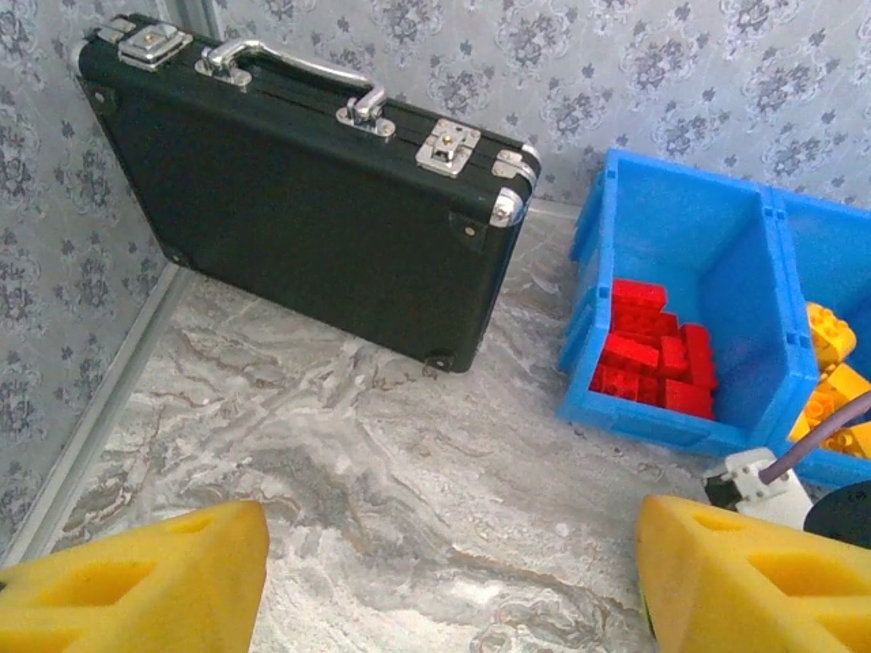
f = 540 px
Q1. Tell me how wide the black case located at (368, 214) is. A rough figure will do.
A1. 292 millimeters

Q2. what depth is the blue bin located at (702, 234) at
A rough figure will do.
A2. The blue bin located at (702, 234) sits about 526 millimeters away.

